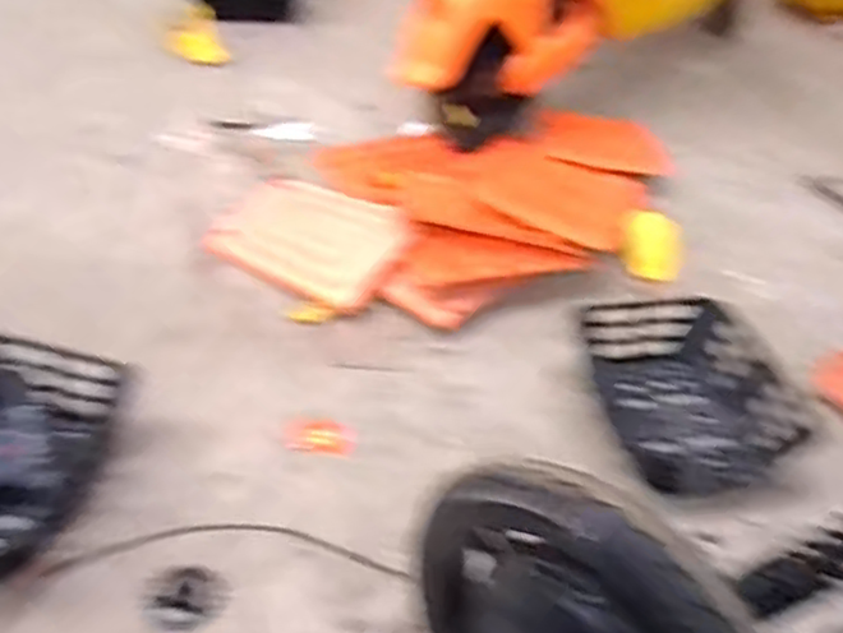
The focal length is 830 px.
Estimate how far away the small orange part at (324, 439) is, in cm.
120.5
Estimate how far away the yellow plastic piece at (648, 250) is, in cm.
161.5
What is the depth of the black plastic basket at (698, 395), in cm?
125.2
